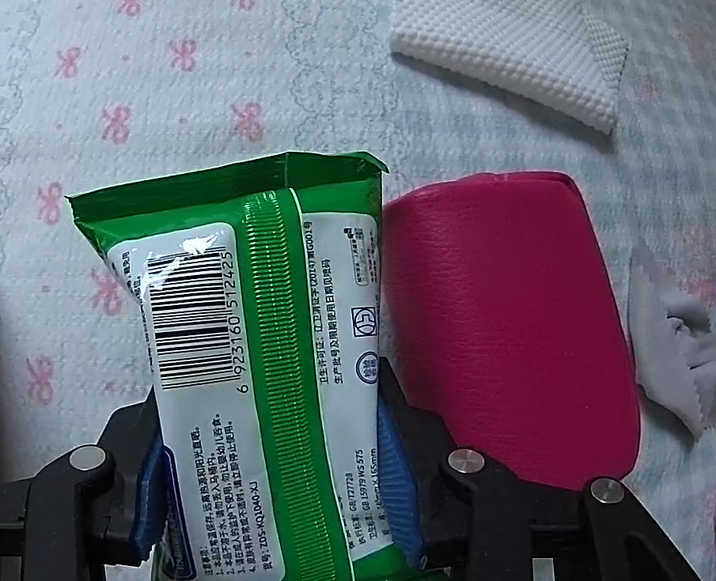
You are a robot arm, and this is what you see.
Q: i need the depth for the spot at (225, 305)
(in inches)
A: Roughly 4 inches from the viewpoint.
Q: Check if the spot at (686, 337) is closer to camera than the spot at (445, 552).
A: Nope
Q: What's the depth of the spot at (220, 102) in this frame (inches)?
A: That's 6 inches.
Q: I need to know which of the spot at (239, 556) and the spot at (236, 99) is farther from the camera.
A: I'd go with the spot at (236, 99).
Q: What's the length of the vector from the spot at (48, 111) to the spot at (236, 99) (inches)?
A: It's about 3 inches.
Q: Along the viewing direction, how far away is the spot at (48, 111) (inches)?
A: 6 inches from the camera.
